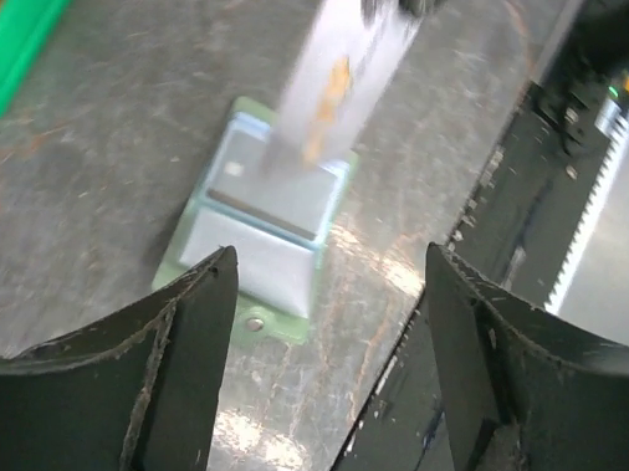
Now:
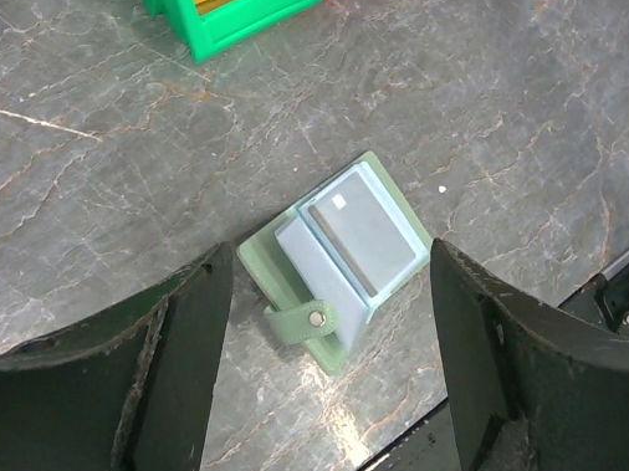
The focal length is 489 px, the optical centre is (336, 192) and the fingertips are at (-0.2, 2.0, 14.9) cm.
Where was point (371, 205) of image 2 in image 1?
[269, 154]
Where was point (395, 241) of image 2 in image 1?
[310, 175]
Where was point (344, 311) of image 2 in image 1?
[289, 273]
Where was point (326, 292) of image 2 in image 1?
[261, 270]
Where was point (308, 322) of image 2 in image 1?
[249, 329]
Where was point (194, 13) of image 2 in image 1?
out of view
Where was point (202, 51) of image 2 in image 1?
out of view
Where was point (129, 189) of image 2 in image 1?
[21, 277]
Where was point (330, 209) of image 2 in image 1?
[229, 182]
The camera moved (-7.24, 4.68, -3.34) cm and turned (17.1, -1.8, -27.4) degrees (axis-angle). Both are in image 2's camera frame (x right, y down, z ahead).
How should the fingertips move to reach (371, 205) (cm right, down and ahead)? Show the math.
Same point in image 1: (269, 154)
Lens distortion: small
With the camera's turn undone = (269, 154) rotated by (-17.1, 1.8, 27.4) degrees = (274, 272)
Disparity in x = 274 − 371 = -97 px
Pixels from centre = 274 − 336 = -62 px
Depth = (focal length × move right − pixels from centre × move ahead) / disparity = (489 × (-7.24) − (-62) × (-3.34)) / (-97) = (-3540.36 − 207.08) / (-97) = -3747.44 / (-97) = 38.6 cm
Right of the camera = (x − centre x) × depth / focal length = (371 − 336) × 38.6 / 489 = 2.8 cm
Down from the camera = (y − centre y) × depth / focal length = (205 − 192) × 38.6 / 489 = 1.0 cm
From the fingertips = (right, down, depth) − fingertips = (2.8, 1.0, 38.6) − (-0.2, 2.0, 14.9) = (3.0, -1.0, 23.7) cm
Between the fingers? no
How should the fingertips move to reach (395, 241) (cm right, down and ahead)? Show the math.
Same point in image 1: (310, 175)
Lens distortion: small
With the camera's turn undone = (310, 175) rotated by (-17.1, 1.8, 27.4) degrees = (300, 311)
Disparity in x = 300 − 395 = -95 px
Pixels from centre = 300 − 336 = -36 px
Depth = (focal length × move right − pixels from centre × move ahead) / disparity = (489 × (-7.24) − (-36) × (-3.34)) / (-95) = (-3540.36 − 120.24) / (-95) = -3660.6 / (-95) = 38.5 cm
Right of the camera = (x − centre x) × depth / focal length = (395 − 336) × 38.5 / 489 = 4.6 cm
Down from the camera = (y − centre y) × depth / focal length = (241 − 192) × 38.5 / 489 = 3.9 cm
From the fingertips = (right, down, depth) − fingertips = (4.6, 3.9, 38.5) − (-0.2, 2.0, 14.9) = (4.8, 1.9, 23.6) cm
Between the fingers? no
